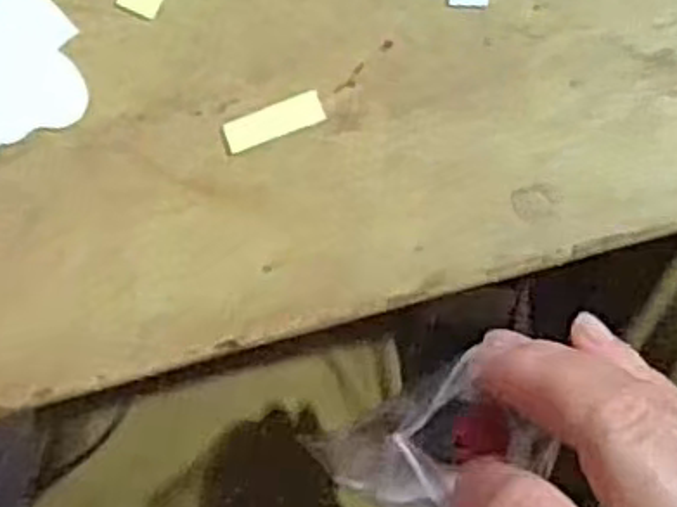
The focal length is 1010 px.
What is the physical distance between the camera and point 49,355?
29.7cm

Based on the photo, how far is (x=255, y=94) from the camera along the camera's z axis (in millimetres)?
298

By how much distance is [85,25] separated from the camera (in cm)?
30.1

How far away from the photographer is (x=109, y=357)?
296 mm

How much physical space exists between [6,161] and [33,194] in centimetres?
1.2

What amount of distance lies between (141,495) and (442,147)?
186 millimetres

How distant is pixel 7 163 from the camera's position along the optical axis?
0.989ft

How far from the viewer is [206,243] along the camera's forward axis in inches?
11.61

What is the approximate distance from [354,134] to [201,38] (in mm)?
53

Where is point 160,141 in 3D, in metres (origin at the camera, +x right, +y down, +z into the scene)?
(-0.050, -0.033, 0.298)

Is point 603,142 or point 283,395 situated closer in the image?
point 603,142

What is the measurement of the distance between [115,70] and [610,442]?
17.4 centimetres

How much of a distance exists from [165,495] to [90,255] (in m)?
0.132

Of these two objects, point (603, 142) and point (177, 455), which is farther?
point (177, 455)

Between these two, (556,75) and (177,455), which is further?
(177,455)

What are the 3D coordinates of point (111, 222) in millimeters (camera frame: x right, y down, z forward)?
(-63, -9, 297)

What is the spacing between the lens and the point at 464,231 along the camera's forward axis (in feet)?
0.953

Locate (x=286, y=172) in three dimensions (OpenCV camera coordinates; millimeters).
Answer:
(-14, -24, 295)

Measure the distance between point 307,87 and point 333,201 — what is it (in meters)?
0.035

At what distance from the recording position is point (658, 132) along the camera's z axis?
0.937 ft

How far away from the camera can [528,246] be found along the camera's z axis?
28.9 centimetres
